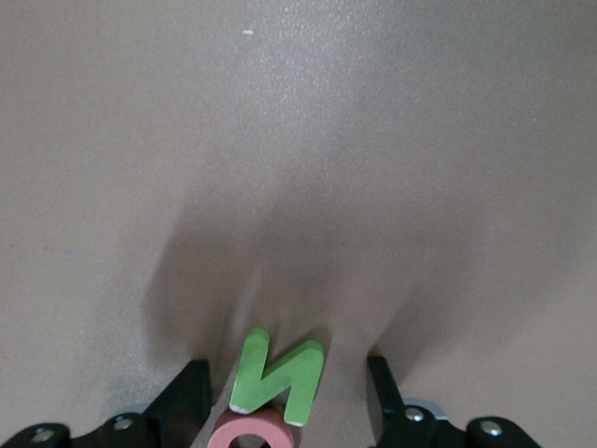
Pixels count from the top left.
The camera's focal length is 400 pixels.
the red letter at (x=254, y=446) z distance from camera: 16 centimetres
distance from the red letter at (x=254, y=446) to the spot at pixel (x=347, y=194): 11 centimetres
Euclidean distance the spot at pixel (x=355, y=257) to the spot at pixel (x=126, y=360): 9 centimetres
the spot at pixel (x=540, y=174) to the spot at pixel (x=211, y=157) dist: 12 centimetres
the spot at pixel (x=254, y=177) depth estimate: 14 centimetres
Distance (the spot at pixel (x=254, y=177), the spot at pixel (x=370, y=263)): 5 centimetres
the spot at pixel (x=355, y=257) z-depth: 14 centimetres
the spot at pixel (x=347, y=194) distance to camera: 14 centimetres
